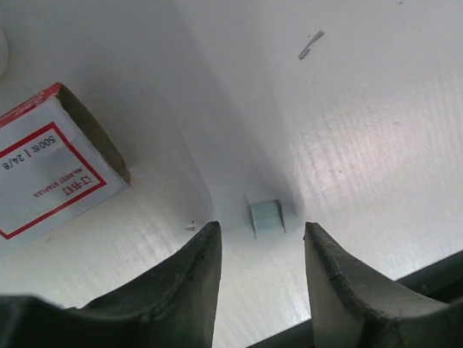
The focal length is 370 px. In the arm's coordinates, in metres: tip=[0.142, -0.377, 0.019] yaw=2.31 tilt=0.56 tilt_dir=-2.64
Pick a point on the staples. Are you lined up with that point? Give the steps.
Staples: pixel (265, 215)
Spot straight below the gripper: (260, 223)
Error right in the picture ≈ 0.003 m
Error up in the picture ≈ 0.003 m
Picture right, in the arm's axes = (cos(yaw), sin(yaw)) = (cos(2.31), sin(2.31)) = (-0.674, 0.739)
Picture up, in the arm's axes = (-sin(yaw), cos(yaw)) = (-0.739, -0.674)
Move = error right · picture right + error up · picture up = 0.003 · (-0.674, 0.739) + 0.003 · (-0.739, -0.674) = (-0.004, 0.000) m
Target = tip + move = (0.142, -0.377) + (-0.004, 0.000) = (0.138, -0.377) m
Distance to move = √((-0.004)² + 0.000²) = 0.004 m
Lined up (within 0.02 m)? 0.004 < 0.02, so yes
